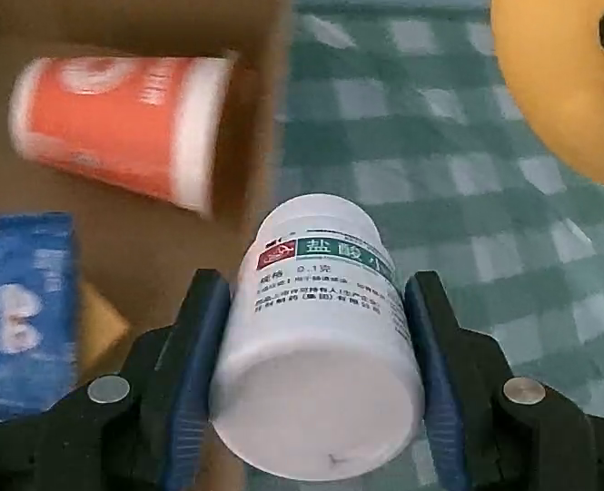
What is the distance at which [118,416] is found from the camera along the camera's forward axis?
0.080 m

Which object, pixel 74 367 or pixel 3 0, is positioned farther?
pixel 3 0

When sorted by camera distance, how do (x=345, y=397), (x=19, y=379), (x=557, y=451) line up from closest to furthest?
(x=557, y=451) → (x=345, y=397) → (x=19, y=379)

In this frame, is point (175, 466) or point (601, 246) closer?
point (175, 466)

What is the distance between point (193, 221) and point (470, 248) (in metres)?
0.174

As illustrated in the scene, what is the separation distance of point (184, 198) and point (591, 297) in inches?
11.35

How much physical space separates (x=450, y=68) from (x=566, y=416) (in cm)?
34.7

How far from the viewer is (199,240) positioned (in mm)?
309

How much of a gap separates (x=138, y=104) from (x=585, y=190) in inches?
12.64

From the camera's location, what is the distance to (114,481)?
7.3 centimetres

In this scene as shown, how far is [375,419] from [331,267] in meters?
0.030

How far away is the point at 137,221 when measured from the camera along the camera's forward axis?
0.998ft

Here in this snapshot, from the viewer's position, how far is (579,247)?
37.1 centimetres

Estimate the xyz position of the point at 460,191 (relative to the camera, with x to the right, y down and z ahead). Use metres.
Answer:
(0.104, -0.034, 0.359)

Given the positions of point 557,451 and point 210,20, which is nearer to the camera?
point 557,451

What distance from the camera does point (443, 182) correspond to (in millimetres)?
357

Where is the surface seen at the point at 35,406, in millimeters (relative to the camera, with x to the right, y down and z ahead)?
(-108, 70, 208)

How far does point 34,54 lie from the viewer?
30.9 centimetres

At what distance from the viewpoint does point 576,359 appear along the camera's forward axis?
0.351m

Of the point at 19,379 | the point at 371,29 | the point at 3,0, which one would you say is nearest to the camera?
the point at 19,379

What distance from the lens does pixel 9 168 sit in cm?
29.2

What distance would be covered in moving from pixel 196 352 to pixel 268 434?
0.021 meters

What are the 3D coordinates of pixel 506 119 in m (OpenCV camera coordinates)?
(0.149, -0.088, 0.381)
